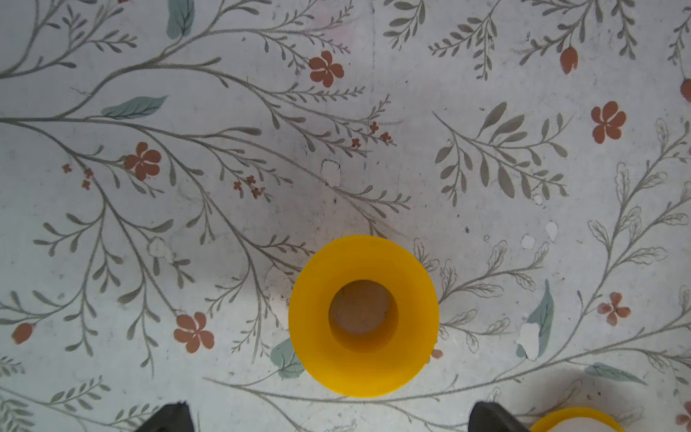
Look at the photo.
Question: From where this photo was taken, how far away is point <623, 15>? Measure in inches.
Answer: About 6 in

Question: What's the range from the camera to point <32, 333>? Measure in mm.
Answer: About 141 mm

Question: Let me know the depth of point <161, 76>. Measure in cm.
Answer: About 14 cm

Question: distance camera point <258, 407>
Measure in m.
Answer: About 0.14 m

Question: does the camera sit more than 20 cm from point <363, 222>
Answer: Nope

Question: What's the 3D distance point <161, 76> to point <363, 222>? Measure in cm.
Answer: About 11 cm

